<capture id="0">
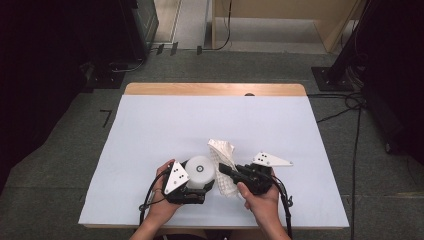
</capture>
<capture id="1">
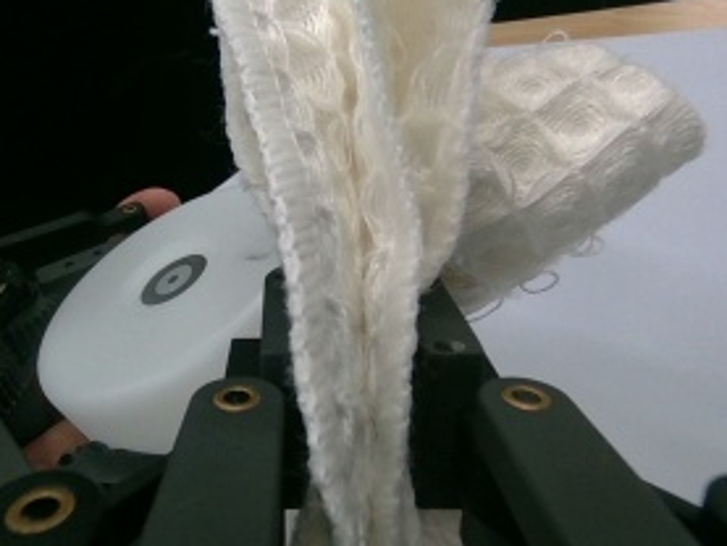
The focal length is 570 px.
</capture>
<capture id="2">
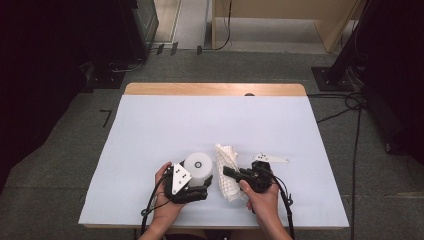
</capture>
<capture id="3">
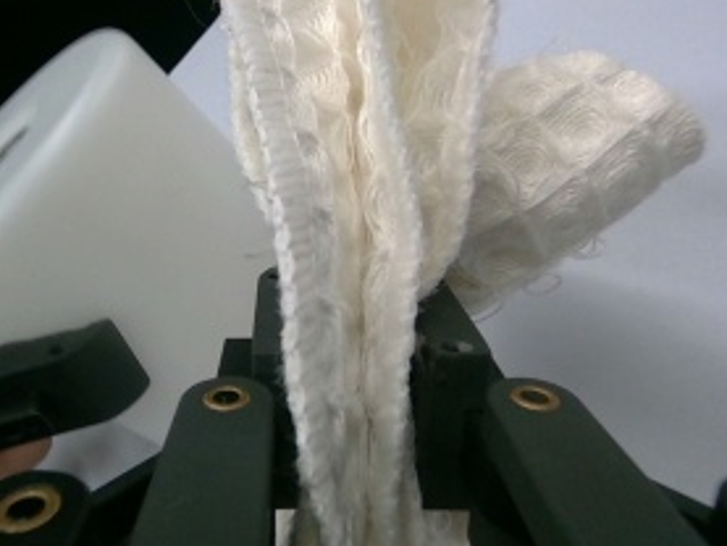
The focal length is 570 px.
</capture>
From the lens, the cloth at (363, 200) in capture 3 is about 80mm away.
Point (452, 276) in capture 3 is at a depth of 110mm.
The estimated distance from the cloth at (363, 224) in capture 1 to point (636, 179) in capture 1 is 56mm.
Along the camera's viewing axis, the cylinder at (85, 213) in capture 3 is 136mm out.
